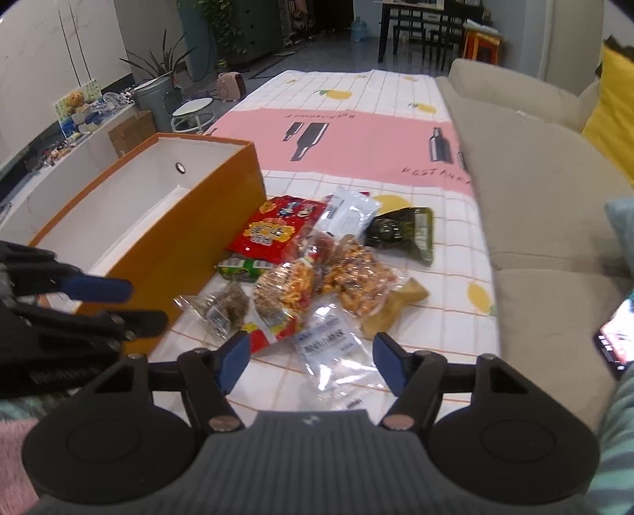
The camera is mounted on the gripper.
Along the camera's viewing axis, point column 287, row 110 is 26.7 inches out.
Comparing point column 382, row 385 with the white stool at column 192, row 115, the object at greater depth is the white stool at column 192, row 115.
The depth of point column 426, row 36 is 111.3 inches.
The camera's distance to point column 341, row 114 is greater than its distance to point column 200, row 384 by 22.0 inches.
